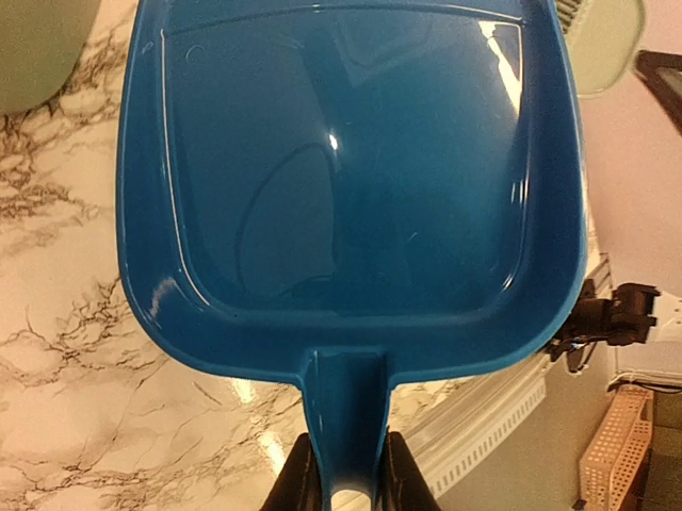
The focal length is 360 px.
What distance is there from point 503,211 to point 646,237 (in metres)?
0.702

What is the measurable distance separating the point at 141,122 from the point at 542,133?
0.109 metres

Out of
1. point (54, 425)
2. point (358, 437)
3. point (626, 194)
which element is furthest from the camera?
point (626, 194)

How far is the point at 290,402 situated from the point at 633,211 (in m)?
0.692

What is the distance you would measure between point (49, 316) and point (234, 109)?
22.7cm

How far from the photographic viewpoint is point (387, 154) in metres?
0.091

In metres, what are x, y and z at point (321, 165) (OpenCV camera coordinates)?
(-0.007, -0.025, 0.092)

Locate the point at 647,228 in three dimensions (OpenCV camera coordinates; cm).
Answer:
(58.0, -6.7, 52.8)

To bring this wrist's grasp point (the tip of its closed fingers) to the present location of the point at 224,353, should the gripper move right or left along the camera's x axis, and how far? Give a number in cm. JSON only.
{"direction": "left", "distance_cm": 3.0}

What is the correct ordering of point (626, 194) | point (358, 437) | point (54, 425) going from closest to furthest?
point (358, 437)
point (54, 425)
point (626, 194)

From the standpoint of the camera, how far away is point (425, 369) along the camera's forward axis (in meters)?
0.076

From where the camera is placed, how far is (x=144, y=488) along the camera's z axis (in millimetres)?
215

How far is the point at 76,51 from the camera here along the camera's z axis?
194mm

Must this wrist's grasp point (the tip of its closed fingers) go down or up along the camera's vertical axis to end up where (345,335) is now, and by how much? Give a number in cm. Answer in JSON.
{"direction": "up", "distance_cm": 3.5}

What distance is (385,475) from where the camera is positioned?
76 millimetres

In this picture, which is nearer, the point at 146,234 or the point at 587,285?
the point at 146,234

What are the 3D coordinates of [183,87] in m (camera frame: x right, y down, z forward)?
(-0.047, -0.050, 0.088)

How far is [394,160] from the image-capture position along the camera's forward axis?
0.298 feet

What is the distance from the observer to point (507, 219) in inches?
3.54

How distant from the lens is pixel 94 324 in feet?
0.697

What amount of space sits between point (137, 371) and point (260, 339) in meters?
0.200

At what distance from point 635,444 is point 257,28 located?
855 millimetres

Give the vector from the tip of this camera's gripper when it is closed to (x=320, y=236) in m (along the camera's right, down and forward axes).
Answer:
(-0.008, -0.060, 0.000)

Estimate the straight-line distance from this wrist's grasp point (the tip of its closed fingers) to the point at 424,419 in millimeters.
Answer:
292

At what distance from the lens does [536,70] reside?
0.085 meters

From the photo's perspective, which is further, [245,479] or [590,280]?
[590,280]

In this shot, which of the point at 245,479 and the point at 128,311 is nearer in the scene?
the point at 128,311
